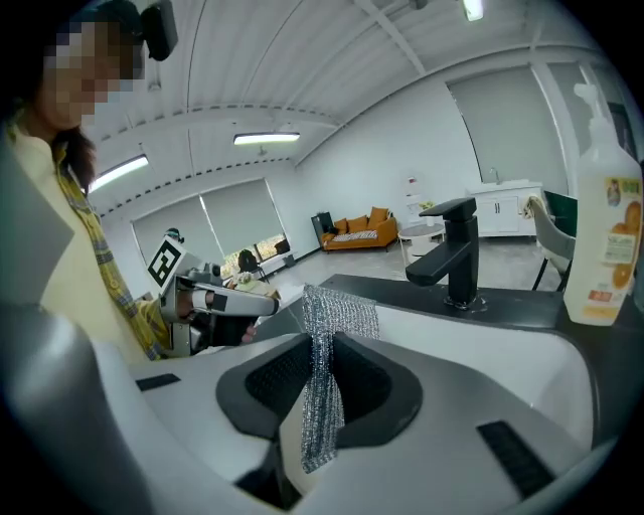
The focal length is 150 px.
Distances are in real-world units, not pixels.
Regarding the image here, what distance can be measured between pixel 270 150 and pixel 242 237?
213.2 centimetres

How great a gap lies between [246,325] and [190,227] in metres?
3.66

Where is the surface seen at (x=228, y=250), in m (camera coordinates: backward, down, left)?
(-3.105, -0.181, 2.109)

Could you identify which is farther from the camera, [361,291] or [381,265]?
[381,265]

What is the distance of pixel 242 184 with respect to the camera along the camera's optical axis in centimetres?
316.4

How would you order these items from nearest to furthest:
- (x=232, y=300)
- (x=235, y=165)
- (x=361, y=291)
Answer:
(x=232, y=300)
(x=361, y=291)
(x=235, y=165)

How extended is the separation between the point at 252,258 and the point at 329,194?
2.33m

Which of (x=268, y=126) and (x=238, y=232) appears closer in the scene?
(x=268, y=126)

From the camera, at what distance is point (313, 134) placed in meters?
2.83

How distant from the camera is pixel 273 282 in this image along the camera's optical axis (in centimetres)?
324.3

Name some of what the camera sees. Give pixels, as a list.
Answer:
- silvery mesh scrubber (336, 312)

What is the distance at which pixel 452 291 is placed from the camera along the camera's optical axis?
216mm

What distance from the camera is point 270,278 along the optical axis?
3564 mm

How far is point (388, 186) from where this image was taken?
2505 millimetres

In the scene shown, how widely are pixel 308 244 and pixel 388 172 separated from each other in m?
2.69

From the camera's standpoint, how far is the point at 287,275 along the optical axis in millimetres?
3346

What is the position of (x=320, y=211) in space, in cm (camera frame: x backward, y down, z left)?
(-400.7, -127.8, 6.7)

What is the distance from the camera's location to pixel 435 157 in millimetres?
1759
